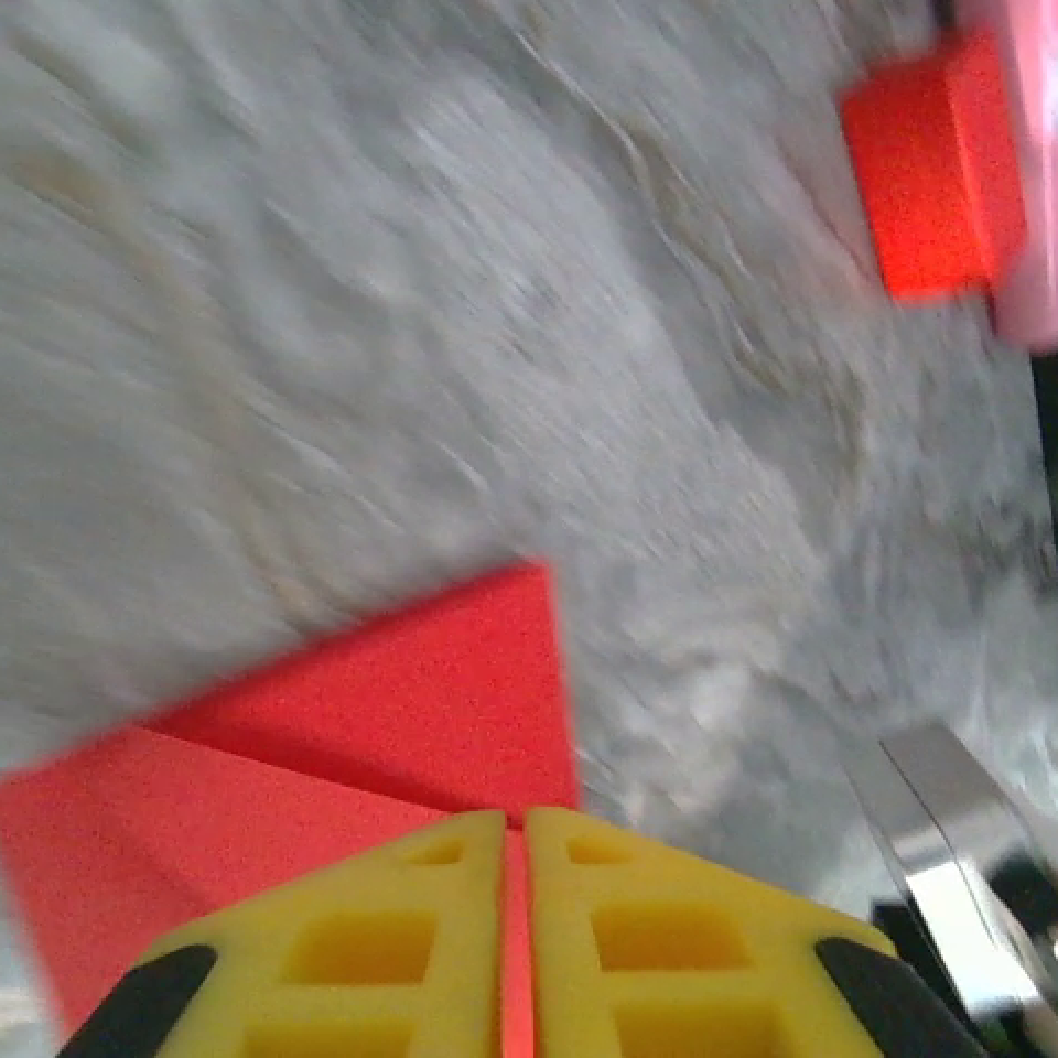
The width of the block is 4.0 centimetres.
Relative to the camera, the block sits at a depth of 22.0 centimetres.
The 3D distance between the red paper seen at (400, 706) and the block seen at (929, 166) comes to 19.2 centimetres.
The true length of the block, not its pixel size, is 6.3 centimetres.
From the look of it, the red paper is 14.7 centimetres from the camera.
